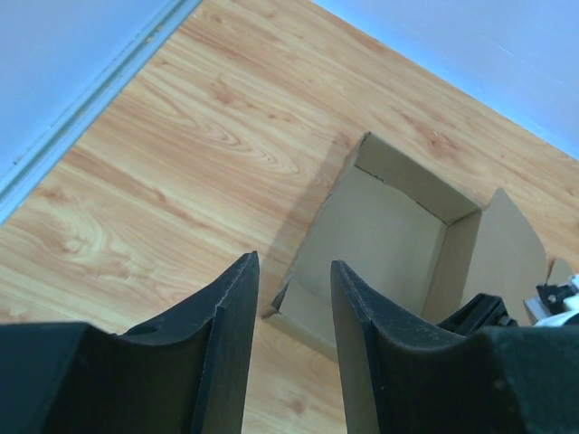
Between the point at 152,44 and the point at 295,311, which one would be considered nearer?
the point at 295,311

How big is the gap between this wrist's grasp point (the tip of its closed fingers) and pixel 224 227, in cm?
27.8

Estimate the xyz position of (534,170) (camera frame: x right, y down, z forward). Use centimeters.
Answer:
(42.7, -8.9, 62.4)

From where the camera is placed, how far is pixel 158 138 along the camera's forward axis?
1.412ft

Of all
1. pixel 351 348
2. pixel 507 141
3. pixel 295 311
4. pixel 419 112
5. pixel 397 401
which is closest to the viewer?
pixel 397 401

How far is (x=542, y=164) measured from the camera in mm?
638

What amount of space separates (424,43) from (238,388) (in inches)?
26.56

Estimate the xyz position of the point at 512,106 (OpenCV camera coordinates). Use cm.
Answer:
(40.6, -21.3, 65.3)

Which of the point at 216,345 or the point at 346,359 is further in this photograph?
the point at 346,359

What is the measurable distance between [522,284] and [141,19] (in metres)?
0.648

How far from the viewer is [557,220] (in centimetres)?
59.5

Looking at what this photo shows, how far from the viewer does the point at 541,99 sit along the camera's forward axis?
623mm

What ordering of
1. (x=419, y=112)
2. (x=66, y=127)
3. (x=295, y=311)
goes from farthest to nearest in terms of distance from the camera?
(x=419, y=112), (x=66, y=127), (x=295, y=311)

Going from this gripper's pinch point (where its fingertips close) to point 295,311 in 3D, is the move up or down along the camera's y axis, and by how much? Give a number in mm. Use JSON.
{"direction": "down", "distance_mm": 70}

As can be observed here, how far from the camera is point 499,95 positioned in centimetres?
64.6

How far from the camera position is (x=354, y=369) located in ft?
0.288

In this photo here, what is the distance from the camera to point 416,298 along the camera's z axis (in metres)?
0.457

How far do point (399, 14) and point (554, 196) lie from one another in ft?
1.364

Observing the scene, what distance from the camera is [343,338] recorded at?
0.106 metres

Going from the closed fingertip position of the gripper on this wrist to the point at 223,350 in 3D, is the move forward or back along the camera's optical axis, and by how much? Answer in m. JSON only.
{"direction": "back", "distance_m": 0.067}

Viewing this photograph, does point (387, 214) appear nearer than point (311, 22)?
Yes

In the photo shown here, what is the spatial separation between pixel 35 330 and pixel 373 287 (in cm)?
43.5

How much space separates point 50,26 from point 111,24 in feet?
0.324

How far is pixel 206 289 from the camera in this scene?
0.105m

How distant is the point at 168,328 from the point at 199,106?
1.439 feet

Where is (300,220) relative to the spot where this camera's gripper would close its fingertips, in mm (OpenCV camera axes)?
(8, -19, 299)

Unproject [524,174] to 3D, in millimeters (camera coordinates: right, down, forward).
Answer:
(401, -79, 612)
